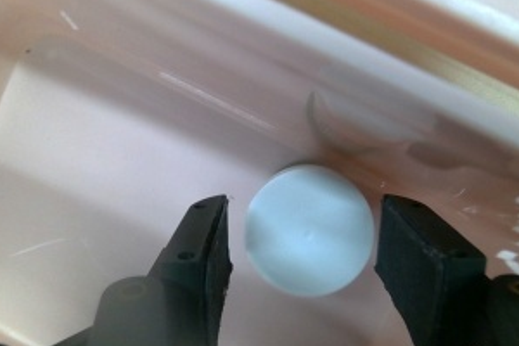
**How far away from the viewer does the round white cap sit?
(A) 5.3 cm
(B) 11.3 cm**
B

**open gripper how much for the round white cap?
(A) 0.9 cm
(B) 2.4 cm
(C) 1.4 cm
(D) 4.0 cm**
D

